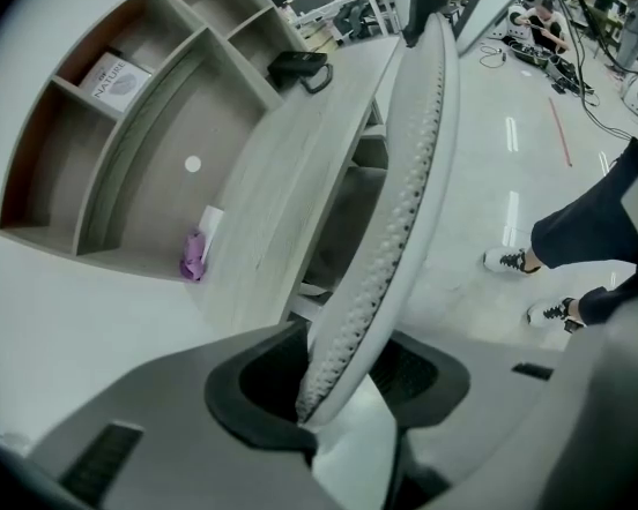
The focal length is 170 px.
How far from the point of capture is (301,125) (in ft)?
1.212

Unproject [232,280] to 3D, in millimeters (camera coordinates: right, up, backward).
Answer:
(-193, -60, -375)

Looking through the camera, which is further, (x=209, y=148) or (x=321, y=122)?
(x=209, y=148)

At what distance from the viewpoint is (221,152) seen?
18.81 inches

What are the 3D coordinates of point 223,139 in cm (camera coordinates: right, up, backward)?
(-31.9, 36.9, -46.1)

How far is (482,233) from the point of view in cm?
63.9

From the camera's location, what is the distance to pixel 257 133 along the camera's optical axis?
480 mm

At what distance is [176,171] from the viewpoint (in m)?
0.403

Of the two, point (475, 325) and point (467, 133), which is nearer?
point (475, 325)

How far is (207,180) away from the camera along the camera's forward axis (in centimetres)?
48.5

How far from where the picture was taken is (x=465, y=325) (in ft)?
2.066

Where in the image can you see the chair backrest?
(398, 175)

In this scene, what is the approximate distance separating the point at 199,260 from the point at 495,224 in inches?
47.81

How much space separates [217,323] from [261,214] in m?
0.280

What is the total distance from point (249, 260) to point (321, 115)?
373 mm

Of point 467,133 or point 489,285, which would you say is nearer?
point 489,285

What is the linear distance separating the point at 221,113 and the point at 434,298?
1130 millimetres

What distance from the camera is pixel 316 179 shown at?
30.6 centimetres
